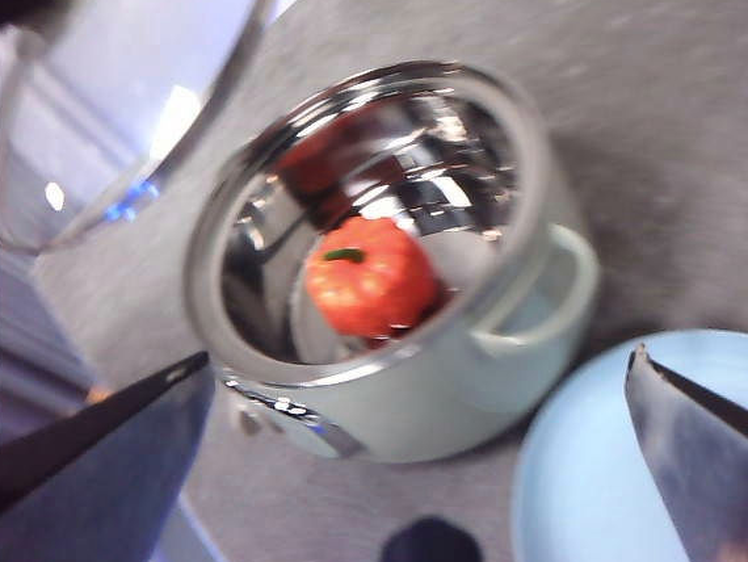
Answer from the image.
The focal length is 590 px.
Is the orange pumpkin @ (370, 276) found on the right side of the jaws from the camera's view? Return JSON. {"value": false}
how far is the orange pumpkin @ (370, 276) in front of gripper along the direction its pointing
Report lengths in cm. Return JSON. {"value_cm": 20.6}
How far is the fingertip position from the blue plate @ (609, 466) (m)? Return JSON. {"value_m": 0.241}
